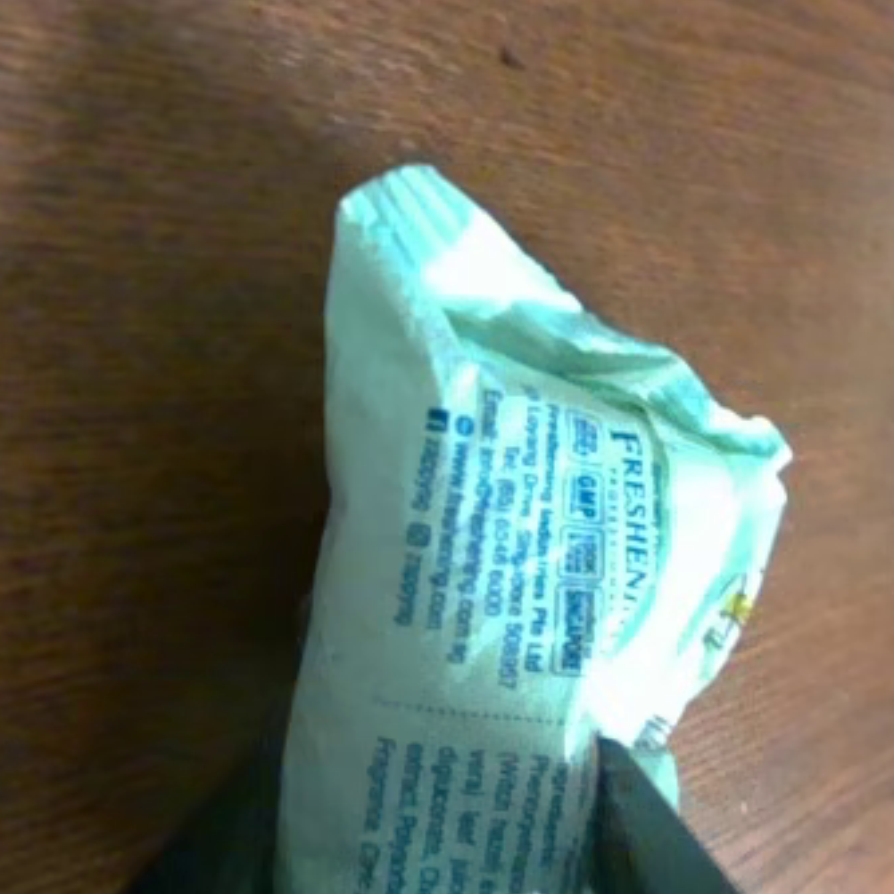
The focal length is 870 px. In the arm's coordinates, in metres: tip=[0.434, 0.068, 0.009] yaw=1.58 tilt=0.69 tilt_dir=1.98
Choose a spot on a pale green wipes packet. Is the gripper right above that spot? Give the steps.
Pale green wipes packet: pixel (528, 531)
Where the gripper would land: (410, 792)
Gap right in the picture ~ 0.000 m
Gap up in the picture ~ 0.033 m
Picture right, in the arm's axes = (cos(yaw), sin(yaw)) = (cos(1.58), sin(1.58)) = (-0.009, 1.000)
Picture up, in the arm's axes = (-sin(yaw), cos(yaw)) = (-1.000, -0.009)
Move = gap right * picture right + gap up * picture up = 0.000 * (-0.009, 1.000) + 0.033 * (-1.000, -0.009) = (-0.033, 0.000) m
Goal = tip + move = (0.434, 0.068) + (-0.033, 0.000) = (0.401, 0.068) m
Length of the move = sqrt((-0.033)**2 + 0.000**2) = 0.033 m
Lined up (within 0.02 m)? 0.033 >= 0.02, so no
